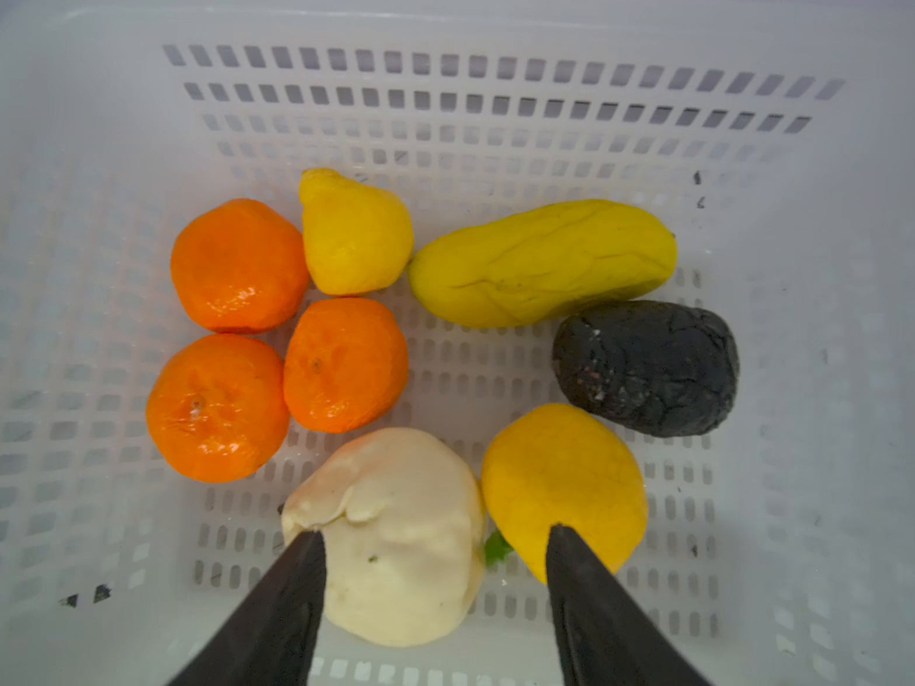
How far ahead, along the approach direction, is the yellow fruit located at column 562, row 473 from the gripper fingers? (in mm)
42 mm.
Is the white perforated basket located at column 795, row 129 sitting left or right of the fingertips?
Right.
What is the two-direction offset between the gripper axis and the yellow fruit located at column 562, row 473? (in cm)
Right: 5 cm and down: 2 cm.
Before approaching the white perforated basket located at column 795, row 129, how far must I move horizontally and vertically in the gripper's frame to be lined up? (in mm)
Right: 147 mm and up: 82 mm.
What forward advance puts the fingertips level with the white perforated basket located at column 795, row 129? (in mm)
109 mm.
